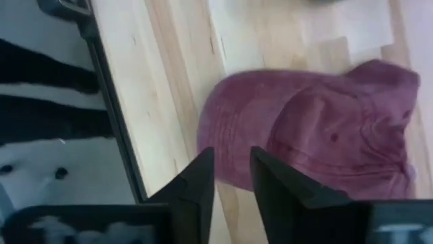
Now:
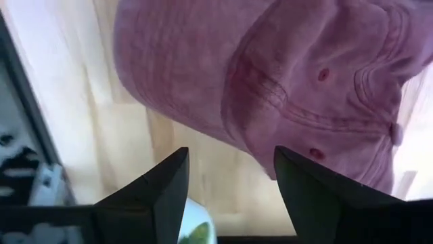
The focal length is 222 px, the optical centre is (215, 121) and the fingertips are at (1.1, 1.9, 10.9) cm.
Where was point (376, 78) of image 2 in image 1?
[378, 130]
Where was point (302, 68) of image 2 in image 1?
[315, 137]
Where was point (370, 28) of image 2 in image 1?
[348, 108]
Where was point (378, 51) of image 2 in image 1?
[361, 118]
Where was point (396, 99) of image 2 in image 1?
[401, 143]
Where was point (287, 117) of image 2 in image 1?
[314, 171]
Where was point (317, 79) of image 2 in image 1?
[331, 141]
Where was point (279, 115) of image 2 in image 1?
[306, 170]
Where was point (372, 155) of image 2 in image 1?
[389, 188]
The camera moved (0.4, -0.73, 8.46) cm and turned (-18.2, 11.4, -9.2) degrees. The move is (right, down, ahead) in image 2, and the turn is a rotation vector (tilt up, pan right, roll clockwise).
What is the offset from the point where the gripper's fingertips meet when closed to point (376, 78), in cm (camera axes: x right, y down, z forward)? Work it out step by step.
Match in image 1: (378, 130)
Lens distortion: small
Without the rotation = (378, 130) rotated by (18.2, -11.4, 9.2) degrees = (323, 82)
Parallax in x = 323 - 376 = -53 px
Pixels from centre = 323 - 215 = 108 px
Depth = (focal length × move right - pixels from centre × move ahead) / parallax = (222 × 0.4 - 108 × 8.46) / (-53) = (88.8 - 913.68) / (-53) = -824.88 / (-53) = 15.6 cm
Right of the camera ≈ 11.5 cm
Down from the camera ≈ -3.1 cm
Offset = (right, down, depth) - fingertips = (11.5, -3.1, 15.6) - (1.1, 1.9, 10.9) = (10.4, -5.0, 4.7) cm
If I closed now, would that point be between the fingertips? no
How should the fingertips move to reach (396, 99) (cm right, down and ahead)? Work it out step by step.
Match in image 1: (401, 143)
Lens distortion: small
Without the rotation = (401, 143) rotated by (18.2, -11.4, 9.2) degrees = (336, 96)
Parallax in x = 336 - 396 = -60 px
Pixels from centre = 336 - 215 = 121 px
Depth = (focal length × move right - pixels from centre × move ahead) / parallax = (222 × 0.4 - 121 × 8.46) / (-60) = (88.8 - 1023.66) / (-60) = -934.86 / (-60) = 15.6 cm
Right of the camera ≈ 12.9 cm
Down from the camera ≈ -1.5 cm
Offset = (right, down, depth) - fingertips = (12.9, -1.5, 15.6) - (1.1, 1.9, 10.9) = (11.8, -3.4, 4.7) cm
If I closed now, would that point be between the fingertips? no
